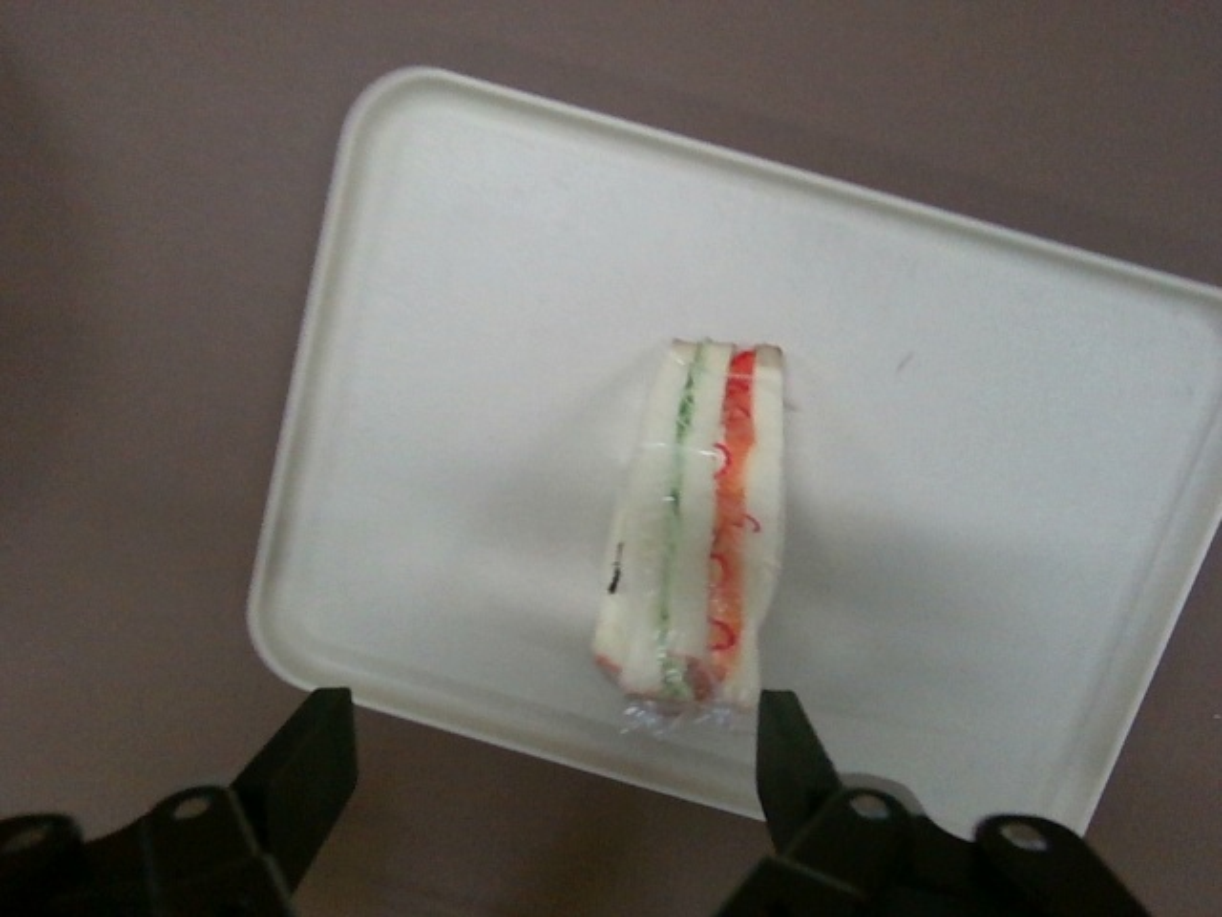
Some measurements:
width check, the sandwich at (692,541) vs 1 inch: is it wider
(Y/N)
Y.
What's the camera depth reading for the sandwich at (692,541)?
~10.7 inches.
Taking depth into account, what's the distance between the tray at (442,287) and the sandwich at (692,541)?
~5.8 inches.
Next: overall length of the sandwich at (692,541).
~5.7 inches.
